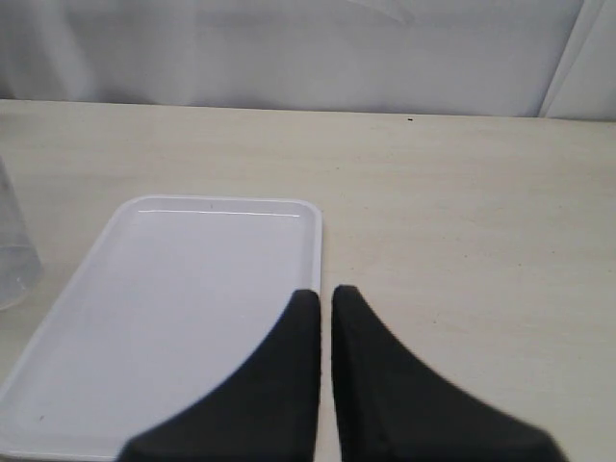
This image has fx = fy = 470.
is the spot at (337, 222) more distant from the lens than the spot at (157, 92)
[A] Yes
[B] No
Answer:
[B] No
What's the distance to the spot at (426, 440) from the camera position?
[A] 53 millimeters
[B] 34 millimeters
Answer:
[A] 53 millimeters
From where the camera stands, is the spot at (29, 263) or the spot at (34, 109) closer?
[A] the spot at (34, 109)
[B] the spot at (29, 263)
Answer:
[B] the spot at (29, 263)
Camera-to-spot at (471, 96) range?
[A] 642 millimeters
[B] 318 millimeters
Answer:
[A] 642 millimeters
